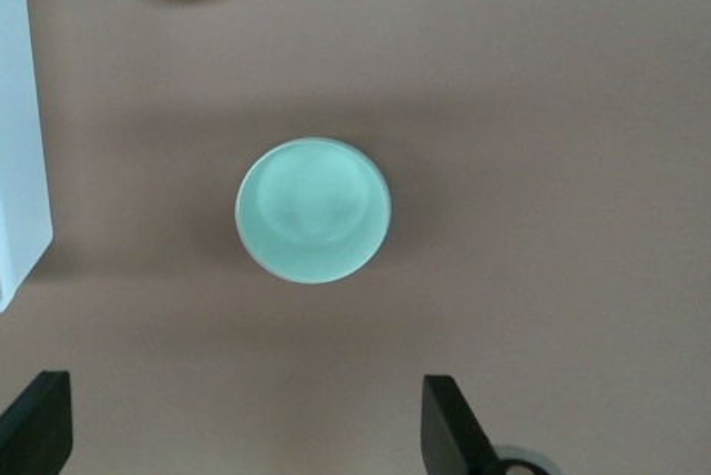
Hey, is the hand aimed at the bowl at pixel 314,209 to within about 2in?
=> Yes
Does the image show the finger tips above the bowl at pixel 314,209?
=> No
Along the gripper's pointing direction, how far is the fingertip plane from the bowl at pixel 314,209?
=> Approximately 346mm
